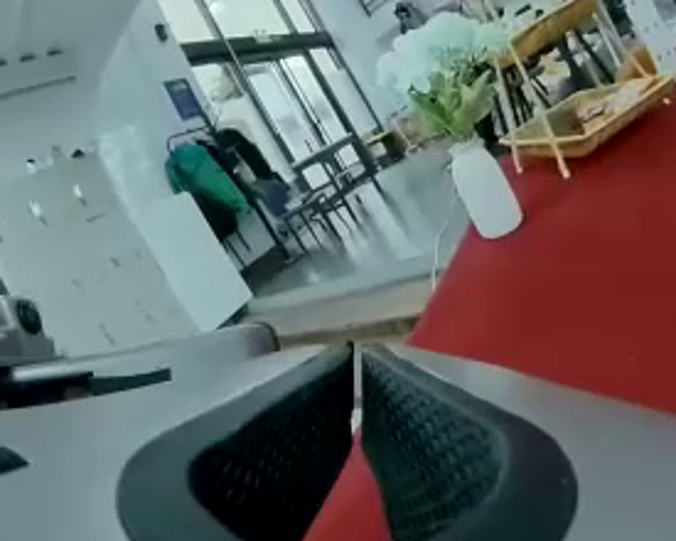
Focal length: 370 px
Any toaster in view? No.
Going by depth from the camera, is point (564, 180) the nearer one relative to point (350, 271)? Yes.
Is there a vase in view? Yes.
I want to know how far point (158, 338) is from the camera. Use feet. ~8.2 feet.
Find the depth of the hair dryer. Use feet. I can't tell, because I don't see any hair dryer.
